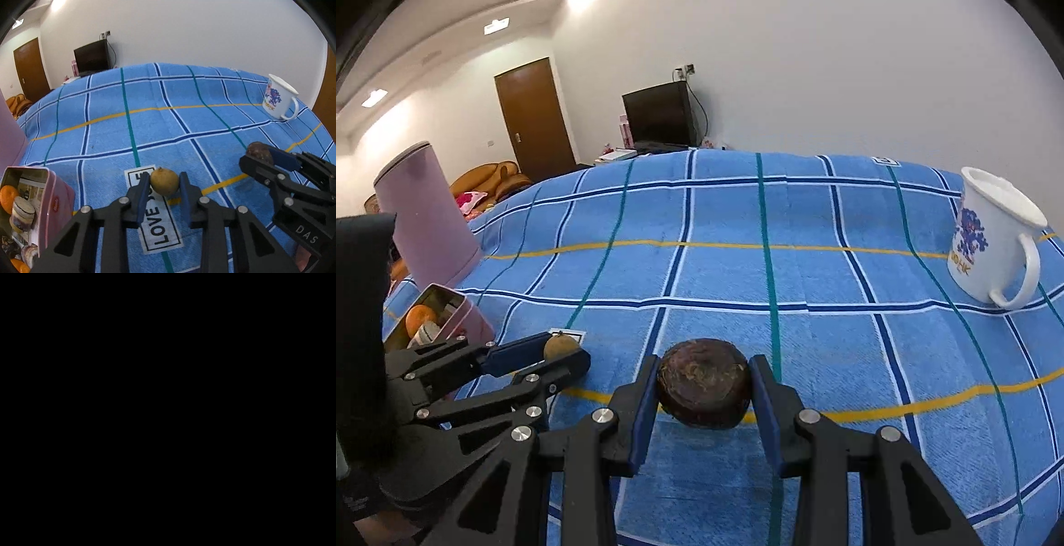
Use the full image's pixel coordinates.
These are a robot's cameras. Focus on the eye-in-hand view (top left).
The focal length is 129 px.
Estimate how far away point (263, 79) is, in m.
0.30
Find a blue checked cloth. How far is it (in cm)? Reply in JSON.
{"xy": [168, 117], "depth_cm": 21.0}
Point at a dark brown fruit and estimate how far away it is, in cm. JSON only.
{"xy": [259, 152], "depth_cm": 10.0}
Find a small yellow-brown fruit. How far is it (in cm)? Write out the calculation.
Position in the image: (164, 182)
Opposite edges: (161, 195), (167, 168)
Apparent size = sqrt((167 - 161)^2 + (195 - 168)^2) = 28 px
True size: about 2.6 cm
Distance from the camera = focal length * true size / apparent size = 129 * 2.6 / 28 = 12.0 cm
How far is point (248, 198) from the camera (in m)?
0.12
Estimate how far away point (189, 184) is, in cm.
10.0
